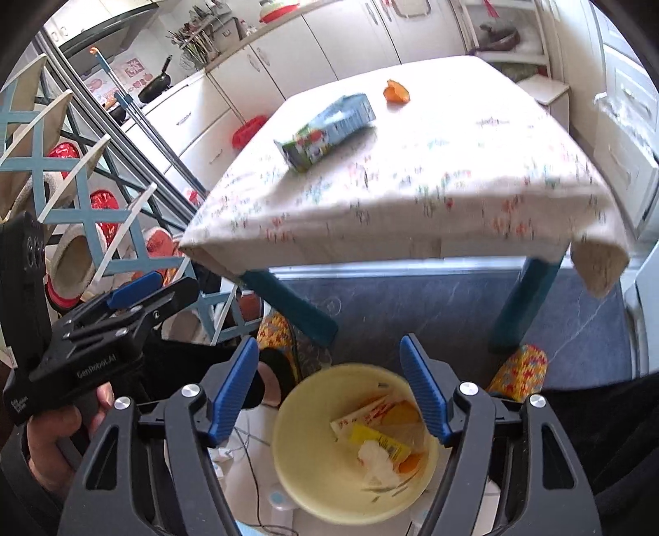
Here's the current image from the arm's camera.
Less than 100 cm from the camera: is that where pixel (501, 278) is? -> yes
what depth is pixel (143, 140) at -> 78.8 cm
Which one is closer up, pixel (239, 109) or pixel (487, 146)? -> pixel (487, 146)
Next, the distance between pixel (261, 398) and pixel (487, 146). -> 53.5 cm
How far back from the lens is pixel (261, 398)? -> 45.4 cm
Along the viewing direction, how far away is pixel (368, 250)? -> 23.9 cm
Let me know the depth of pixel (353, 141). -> 26.9 cm
